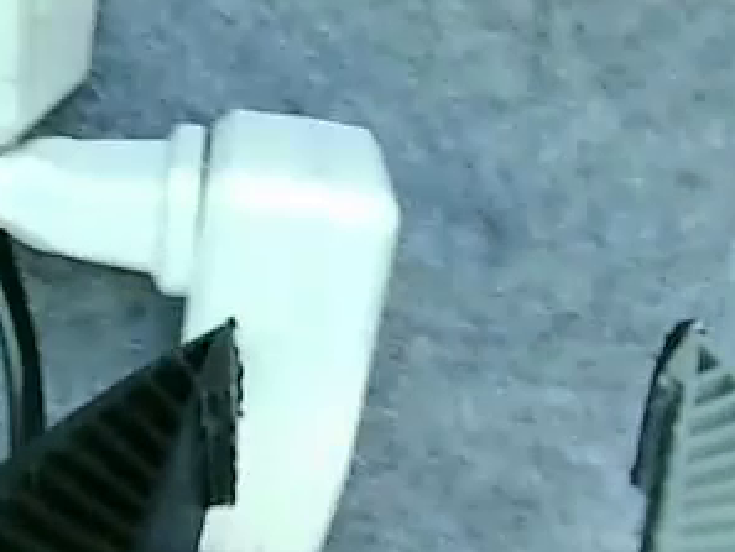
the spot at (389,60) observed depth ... 12.4 centimeters.
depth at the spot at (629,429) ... 14.0 centimeters.
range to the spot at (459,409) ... 14.0 centimeters.
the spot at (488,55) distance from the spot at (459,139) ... 1.0 centimeters.
